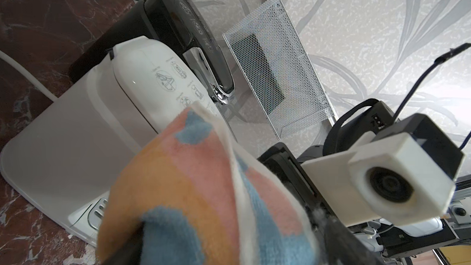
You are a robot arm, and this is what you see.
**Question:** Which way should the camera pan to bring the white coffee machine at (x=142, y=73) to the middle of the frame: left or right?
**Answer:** left

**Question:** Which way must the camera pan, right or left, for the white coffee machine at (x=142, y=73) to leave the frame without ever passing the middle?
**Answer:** right

